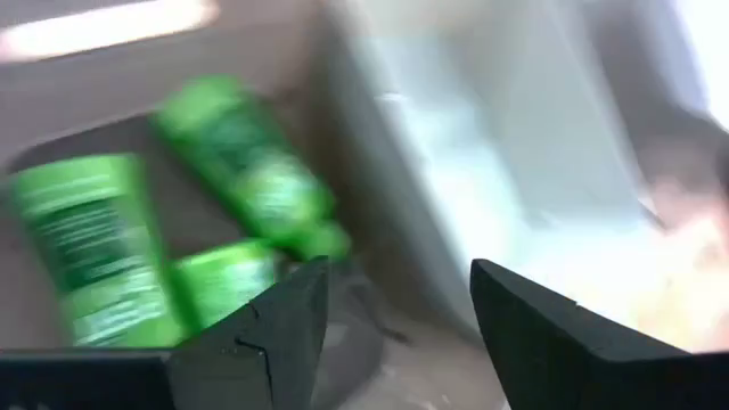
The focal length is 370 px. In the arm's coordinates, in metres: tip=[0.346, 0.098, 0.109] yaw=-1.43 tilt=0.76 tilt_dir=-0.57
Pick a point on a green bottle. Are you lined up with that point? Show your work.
Green bottle: pixel (80, 198)
Going straight down, the gripper lands at: (289, 277)
Offset right in the picture ≈ -0.088 m
Offset up in the picture ≈ 0.027 m
Picture right, in the arm's axes = (cos(yaw), sin(yaw)) = (cos(-1.43), sin(-1.43)) = (0.140, -0.990)
Picture up, in the arm's axes = (-sin(yaw), cos(yaw)) = (0.990, 0.140)
Move = offset right × picture right + offset up × picture up = -0.088 × (0.140, -0.990) + 0.027 × (0.990, 0.140) = (0.014, 0.091) m
New position = tip + move = (0.346, 0.098) + (0.014, 0.091) = (0.360, 0.189) m
Length of the move = √(0.014² + 0.091²) = 0.092 m
Lined up (within 0.02 m)? 0.092 ≥ 0.02, so no
